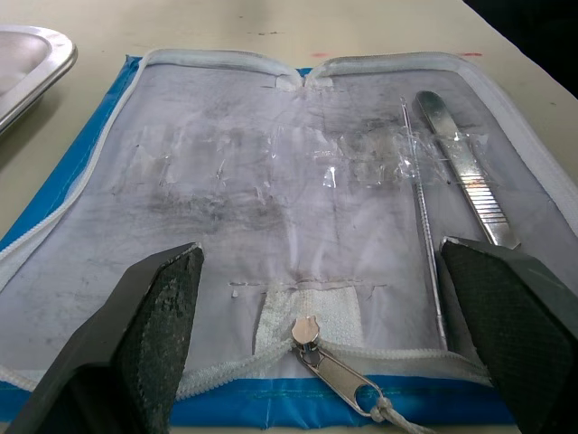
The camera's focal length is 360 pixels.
**Question:** Can you tell how far the spot at pixel (279, 100) is from the camera? Roughly is fine.
**Answer:** 16 cm.

**Question:** Is the spot at pixel (299, 33) further away from the camera than the spot at pixel (150, 70)? Write 1 for yes and 0 for no.
**Answer:** 1

**Question:** Does the spot at pixel (79, 165) sit beyond the 10 cm mark from the camera? Write 1 for yes and 0 for no.
**Answer:** 1

**Question:** depth check: the spot at pixel (498, 147) vs the spot at pixel (473, 411), which is farther
**Answer:** The spot at pixel (498, 147).

